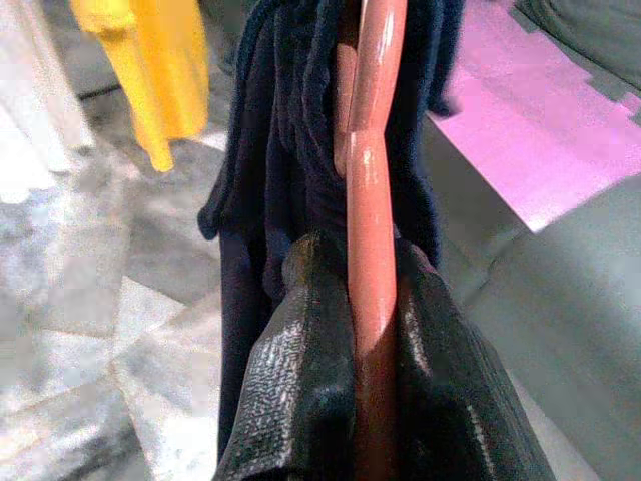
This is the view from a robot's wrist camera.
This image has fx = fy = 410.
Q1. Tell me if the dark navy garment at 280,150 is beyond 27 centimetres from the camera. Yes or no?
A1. No.

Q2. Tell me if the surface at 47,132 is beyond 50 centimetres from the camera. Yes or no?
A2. Yes.

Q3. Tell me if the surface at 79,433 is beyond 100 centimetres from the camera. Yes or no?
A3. No.

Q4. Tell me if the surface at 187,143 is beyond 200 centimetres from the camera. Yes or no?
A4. No.

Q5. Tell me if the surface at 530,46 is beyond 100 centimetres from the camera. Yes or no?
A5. No.

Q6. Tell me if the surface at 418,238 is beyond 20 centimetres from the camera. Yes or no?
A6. No.

